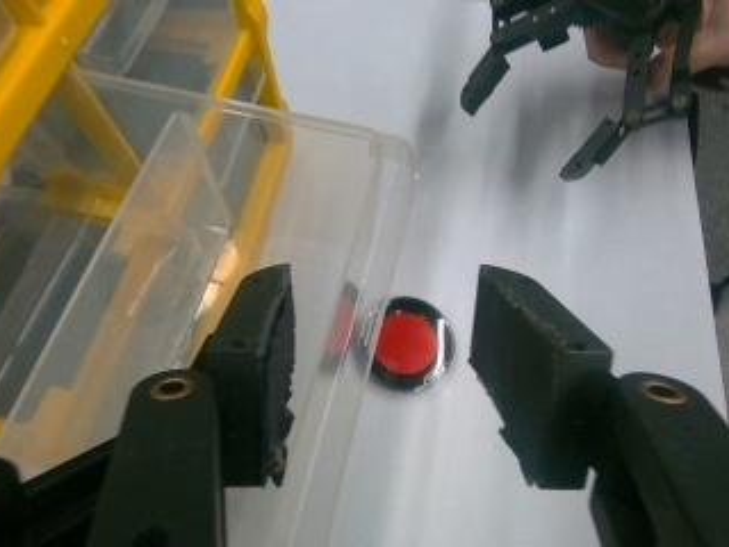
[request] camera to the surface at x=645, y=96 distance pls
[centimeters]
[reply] Approx. 29.2 cm
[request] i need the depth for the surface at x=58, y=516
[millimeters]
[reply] Approx. 59 mm
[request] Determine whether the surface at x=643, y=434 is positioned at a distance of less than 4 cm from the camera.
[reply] No
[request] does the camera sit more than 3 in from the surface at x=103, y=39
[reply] Yes
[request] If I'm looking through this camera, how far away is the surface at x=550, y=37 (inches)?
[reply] Approx. 12.2 in
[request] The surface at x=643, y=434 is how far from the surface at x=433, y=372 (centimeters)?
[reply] Approx. 24.9 cm
